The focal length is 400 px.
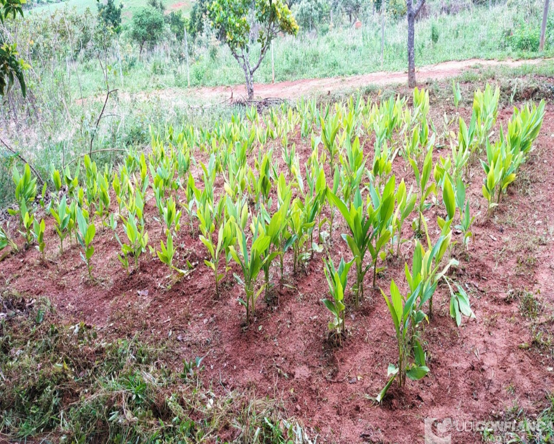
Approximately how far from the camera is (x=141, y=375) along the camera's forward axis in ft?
5.49

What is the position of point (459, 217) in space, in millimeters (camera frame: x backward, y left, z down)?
(-2656, -1223, -30)

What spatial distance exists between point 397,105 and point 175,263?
292cm

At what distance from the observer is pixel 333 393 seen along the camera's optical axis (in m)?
1.56

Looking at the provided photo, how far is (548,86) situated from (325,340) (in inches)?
214

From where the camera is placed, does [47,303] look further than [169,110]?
No

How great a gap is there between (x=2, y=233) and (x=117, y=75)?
11.0 metres

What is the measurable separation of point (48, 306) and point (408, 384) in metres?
1.90

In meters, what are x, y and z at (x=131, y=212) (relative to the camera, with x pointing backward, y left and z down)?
(-2.69, 0.99, -0.06)

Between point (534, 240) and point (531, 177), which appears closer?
point (534, 240)

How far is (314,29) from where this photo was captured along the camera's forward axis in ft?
66.1

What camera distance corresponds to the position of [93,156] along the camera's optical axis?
482cm

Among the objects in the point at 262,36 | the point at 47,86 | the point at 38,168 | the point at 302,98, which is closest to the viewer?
the point at 38,168

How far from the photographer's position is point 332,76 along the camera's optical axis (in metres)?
11.8

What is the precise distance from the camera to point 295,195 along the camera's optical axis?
325 cm

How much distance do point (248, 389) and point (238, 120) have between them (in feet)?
12.5

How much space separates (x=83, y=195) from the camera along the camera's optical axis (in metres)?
3.02

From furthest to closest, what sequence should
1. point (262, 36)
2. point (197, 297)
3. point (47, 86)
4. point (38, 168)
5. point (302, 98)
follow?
point (262, 36), point (47, 86), point (302, 98), point (38, 168), point (197, 297)

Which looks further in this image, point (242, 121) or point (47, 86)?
point (47, 86)

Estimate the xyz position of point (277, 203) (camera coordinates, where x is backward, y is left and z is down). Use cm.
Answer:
(-307, 0, -14)

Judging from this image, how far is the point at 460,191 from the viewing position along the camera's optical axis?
223 cm

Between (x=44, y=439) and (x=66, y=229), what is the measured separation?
167 centimetres

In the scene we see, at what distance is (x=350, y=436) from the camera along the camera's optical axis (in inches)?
54.9
